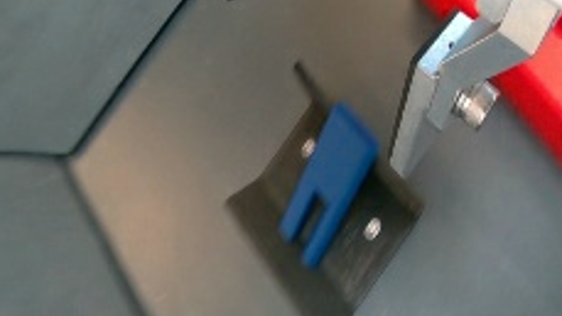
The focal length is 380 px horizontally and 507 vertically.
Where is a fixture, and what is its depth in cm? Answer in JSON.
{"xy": [283, 189], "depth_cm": 34.1}
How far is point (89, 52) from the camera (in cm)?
39.3
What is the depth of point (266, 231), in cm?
31.7
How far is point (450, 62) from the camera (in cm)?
9.2
